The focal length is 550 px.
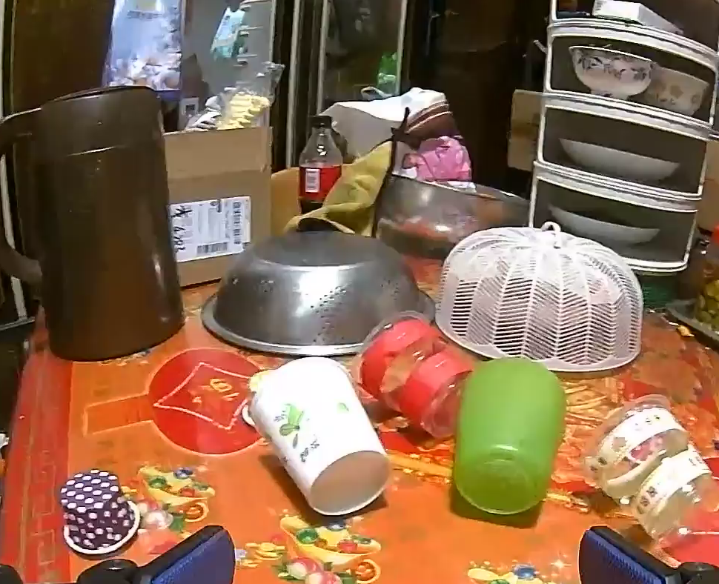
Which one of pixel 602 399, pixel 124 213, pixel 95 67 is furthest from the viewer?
pixel 95 67

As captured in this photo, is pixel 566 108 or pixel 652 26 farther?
pixel 566 108

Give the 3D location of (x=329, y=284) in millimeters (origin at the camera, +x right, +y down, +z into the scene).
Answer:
(-28, -7, 520)

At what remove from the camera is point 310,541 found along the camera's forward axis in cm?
28.3

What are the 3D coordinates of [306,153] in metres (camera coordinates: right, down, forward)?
(-0.073, -0.190, 0.736)

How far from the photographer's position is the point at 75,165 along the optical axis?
439 mm

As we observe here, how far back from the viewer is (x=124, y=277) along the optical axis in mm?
487

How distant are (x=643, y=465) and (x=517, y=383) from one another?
0.092 meters

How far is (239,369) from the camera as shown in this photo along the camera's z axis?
471mm

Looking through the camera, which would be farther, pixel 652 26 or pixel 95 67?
pixel 95 67

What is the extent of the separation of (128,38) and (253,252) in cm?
62.2

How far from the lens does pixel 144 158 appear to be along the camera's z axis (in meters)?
0.483

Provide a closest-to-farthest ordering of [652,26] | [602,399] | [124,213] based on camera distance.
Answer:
[602,399] → [124,213] → [652,26]

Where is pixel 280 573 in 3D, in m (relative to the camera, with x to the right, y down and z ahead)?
(-0.044, 0.145, 0.259)

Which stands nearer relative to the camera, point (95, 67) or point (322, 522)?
point (322, 522)

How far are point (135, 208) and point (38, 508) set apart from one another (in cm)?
28.6

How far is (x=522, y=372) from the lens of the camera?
32.4 centimetres

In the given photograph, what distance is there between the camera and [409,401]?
1.191ft

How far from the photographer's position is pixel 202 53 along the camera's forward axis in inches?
39.52

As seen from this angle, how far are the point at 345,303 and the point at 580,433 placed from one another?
242 millimetres

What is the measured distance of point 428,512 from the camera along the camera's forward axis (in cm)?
30.6

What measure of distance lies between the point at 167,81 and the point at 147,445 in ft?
2.594

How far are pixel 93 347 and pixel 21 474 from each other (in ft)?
0.575
